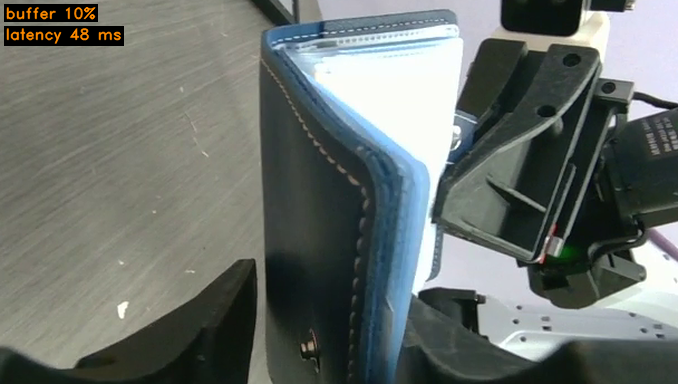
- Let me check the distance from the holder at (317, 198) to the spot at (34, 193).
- 21 cm
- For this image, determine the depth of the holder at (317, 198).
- 9 cm
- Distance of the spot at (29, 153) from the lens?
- 24 cm
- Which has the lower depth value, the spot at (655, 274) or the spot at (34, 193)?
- the spot at (34, 193)
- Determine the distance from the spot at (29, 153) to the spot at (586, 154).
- 28 cm
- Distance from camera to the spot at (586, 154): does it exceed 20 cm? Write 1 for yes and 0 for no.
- 1
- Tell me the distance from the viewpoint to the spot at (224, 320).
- 9 cm
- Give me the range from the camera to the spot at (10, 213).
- 22 cm
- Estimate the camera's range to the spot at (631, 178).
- 28 cm
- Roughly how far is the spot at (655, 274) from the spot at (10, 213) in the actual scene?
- 42 cm
